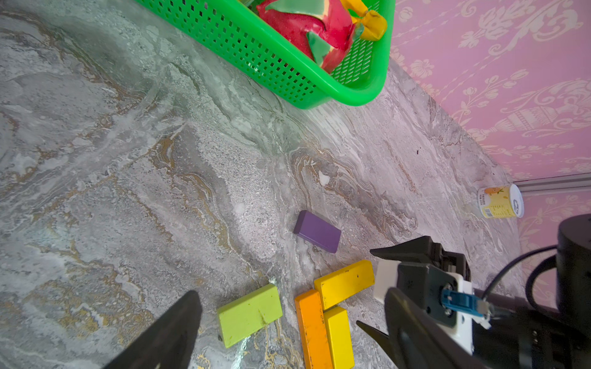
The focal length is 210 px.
1. Confirm or deny: the lime green block is wider than 0.02 m. Reply YES or NO.
YES
2. I want to know how far the lime green block is from the camera. I need it in meters.
About 0.200 m from the camera.
